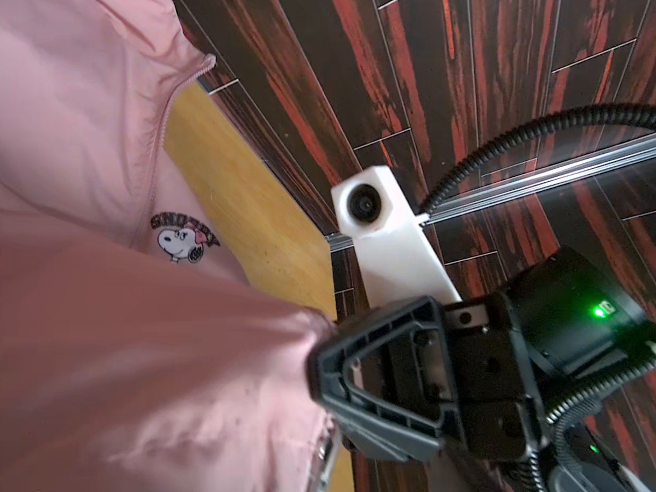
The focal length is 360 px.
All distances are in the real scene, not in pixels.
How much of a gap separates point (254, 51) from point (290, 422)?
0.533 meters

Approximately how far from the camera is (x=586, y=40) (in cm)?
58.2

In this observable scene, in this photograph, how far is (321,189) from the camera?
0.815 m

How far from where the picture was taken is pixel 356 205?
0.207 metres

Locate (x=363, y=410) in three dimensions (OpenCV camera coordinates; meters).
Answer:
(0.012, 0.056, 0.131)

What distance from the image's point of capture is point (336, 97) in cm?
61.2

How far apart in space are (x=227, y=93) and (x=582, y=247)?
73.4 centimetres

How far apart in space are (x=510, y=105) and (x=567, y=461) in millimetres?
594

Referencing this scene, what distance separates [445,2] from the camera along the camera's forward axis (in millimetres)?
503

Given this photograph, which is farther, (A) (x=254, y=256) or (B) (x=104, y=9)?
(A) (x=254, y=256)

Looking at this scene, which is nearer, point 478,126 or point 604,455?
point 604,455

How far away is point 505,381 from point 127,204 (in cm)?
27.6

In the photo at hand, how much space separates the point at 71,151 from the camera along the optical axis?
0.240 m

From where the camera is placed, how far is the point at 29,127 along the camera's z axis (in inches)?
8.55

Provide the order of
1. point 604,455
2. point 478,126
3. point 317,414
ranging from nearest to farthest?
point 317,414
point 604,455
point 478,126

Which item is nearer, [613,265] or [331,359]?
[331,359]

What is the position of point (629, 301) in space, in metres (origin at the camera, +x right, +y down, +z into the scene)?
(0.162, 0.028, 0.213)

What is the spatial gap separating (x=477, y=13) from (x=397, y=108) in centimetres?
16.7

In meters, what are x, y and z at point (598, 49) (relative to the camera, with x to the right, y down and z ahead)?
(0.404, -0.278, 0.598)

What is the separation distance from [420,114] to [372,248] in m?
0.520

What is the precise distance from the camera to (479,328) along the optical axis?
0.587 feet

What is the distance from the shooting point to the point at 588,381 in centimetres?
21.2

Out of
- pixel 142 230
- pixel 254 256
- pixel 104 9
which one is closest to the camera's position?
pixel 142 230
